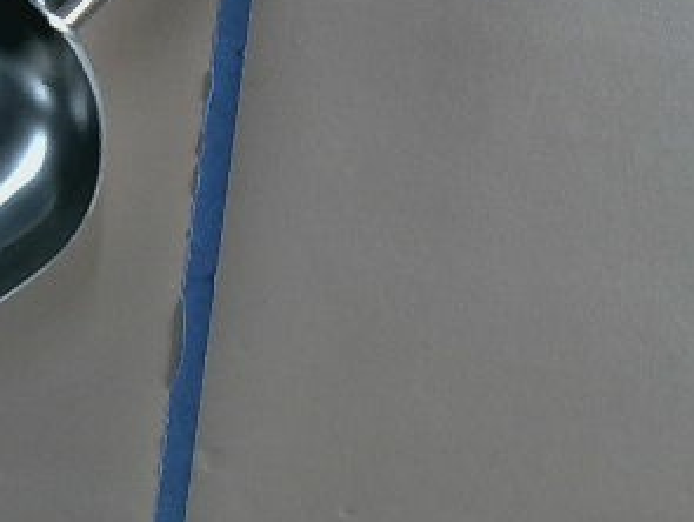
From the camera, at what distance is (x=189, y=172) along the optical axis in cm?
33.5

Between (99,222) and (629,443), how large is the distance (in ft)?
0.622

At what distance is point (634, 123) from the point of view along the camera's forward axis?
357 millimetres

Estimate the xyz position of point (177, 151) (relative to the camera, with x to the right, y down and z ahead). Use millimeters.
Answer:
(-52, -34, 333)

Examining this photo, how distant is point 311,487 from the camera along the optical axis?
35.8 cm

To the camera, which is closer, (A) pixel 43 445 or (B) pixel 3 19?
(B) pixel 3 19

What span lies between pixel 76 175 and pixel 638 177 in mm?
180

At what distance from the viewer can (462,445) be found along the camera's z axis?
365 millimetres

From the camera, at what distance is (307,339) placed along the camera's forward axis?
350 millimetres

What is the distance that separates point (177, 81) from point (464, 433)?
148 mm

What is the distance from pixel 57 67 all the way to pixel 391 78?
0.107 m

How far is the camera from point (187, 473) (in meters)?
0.350

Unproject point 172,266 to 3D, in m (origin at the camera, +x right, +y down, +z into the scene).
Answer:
(-0.055, 0.002, 0.339)

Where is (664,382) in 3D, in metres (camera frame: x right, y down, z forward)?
(0.105, 0.040, 0.374)

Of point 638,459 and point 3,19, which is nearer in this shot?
point 3,19

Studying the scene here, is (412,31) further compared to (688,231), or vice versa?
(688,231)

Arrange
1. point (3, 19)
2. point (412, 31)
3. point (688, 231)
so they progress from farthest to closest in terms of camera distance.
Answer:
point (688, 231), point (412, 31), point (3, 19)

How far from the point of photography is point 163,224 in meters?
0.336

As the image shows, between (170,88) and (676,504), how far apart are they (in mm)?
219

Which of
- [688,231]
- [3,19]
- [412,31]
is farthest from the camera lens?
[688,231]

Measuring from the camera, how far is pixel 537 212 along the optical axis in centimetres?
35.7

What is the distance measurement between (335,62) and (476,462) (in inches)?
5.48

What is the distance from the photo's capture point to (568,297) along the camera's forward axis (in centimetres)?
36.3
